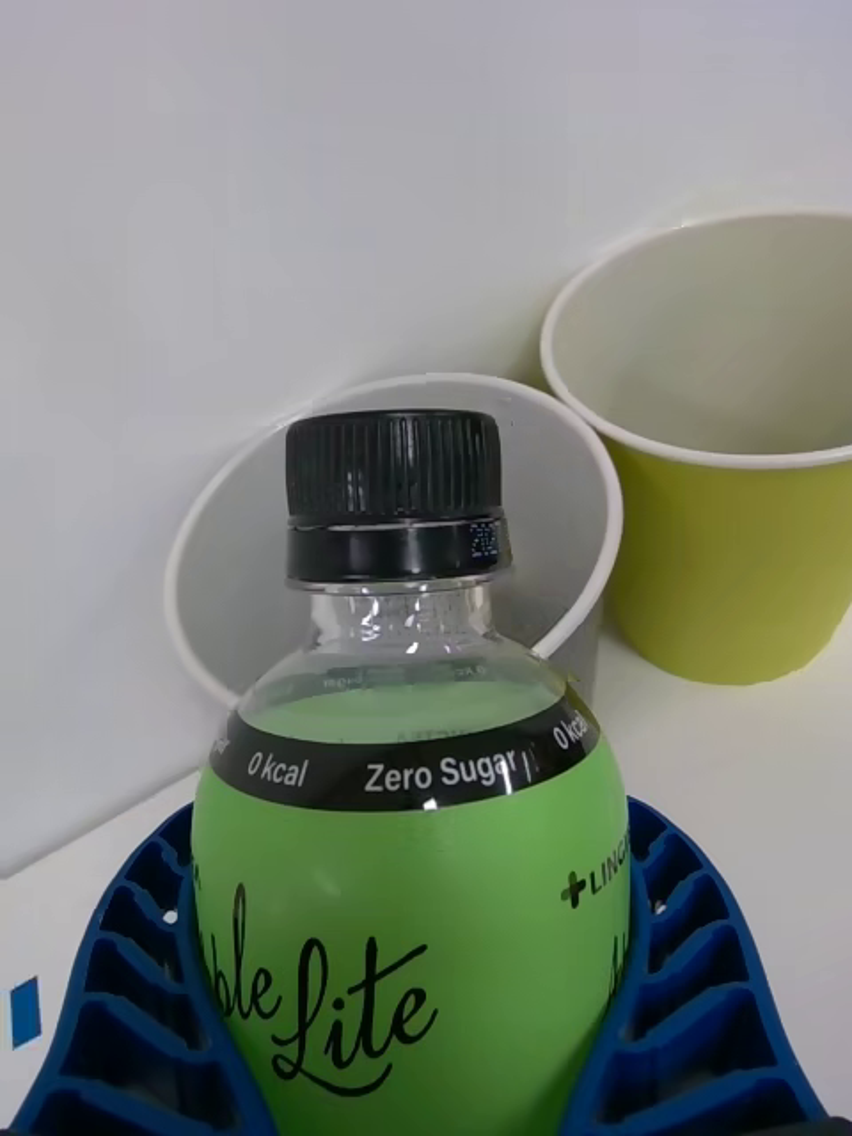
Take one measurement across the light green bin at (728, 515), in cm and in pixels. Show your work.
Physical size ≈ 28.3 cm
Edges: (695, 222), (695, 680)
Apparent size = 680 - 222 = 458 px
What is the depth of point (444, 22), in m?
0.30
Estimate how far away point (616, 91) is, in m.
0.35
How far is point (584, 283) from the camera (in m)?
0.40
